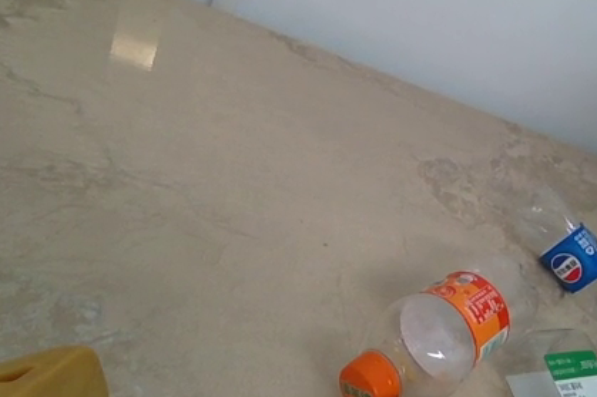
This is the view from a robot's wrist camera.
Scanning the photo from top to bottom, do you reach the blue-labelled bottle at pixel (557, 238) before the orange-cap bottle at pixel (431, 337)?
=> yes
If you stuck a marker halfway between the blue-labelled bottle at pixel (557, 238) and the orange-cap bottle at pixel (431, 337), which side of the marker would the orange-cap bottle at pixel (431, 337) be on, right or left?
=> left
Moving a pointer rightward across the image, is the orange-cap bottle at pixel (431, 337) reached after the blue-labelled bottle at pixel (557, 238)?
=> no
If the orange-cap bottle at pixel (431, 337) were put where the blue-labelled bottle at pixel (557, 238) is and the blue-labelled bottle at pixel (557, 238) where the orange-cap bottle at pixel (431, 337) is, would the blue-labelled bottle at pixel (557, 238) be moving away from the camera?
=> no
